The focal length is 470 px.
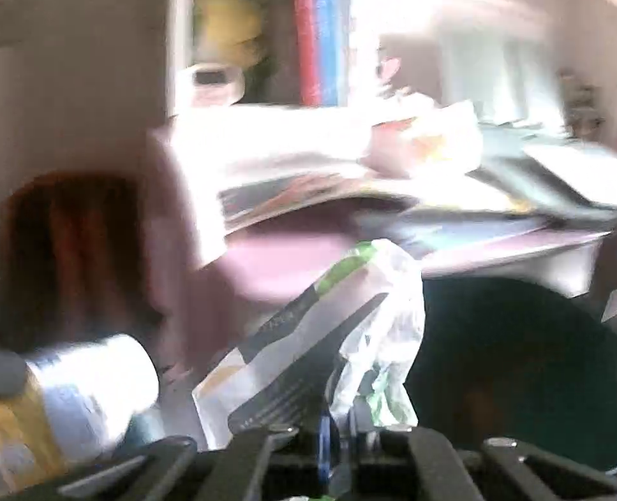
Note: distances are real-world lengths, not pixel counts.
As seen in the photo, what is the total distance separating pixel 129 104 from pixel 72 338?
0.421m

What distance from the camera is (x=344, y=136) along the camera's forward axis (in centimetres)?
72.3

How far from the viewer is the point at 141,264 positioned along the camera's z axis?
0.795 metres

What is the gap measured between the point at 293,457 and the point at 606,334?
33.9 cm

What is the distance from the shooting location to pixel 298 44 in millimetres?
650

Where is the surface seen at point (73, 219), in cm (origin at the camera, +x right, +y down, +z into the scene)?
(-40.4, -6.0, 74.1)

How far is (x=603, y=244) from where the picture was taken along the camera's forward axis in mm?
483

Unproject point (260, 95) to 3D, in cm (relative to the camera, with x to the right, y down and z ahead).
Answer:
(-7.7, -24.2, 70.4)

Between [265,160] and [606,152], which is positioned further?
[606,152]

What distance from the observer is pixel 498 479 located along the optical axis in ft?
0.233

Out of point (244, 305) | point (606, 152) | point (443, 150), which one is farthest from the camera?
point (606, 152)

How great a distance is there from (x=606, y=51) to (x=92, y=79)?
122.7 centimetres

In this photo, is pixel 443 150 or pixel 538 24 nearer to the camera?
pixel 443 150

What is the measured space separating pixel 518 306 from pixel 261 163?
373 millimetres

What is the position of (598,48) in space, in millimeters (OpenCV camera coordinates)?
(771, -578, 1026)

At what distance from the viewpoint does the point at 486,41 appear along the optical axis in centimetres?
87.3

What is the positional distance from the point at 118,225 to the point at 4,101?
0.319 meters

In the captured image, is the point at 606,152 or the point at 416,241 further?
the point at 606,152

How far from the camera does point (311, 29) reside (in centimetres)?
63.7

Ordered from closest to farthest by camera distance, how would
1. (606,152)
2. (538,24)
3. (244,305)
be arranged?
(244,305)
(606,152)
(538,24)

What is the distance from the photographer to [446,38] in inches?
33.31

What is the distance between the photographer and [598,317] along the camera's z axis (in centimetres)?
33.5
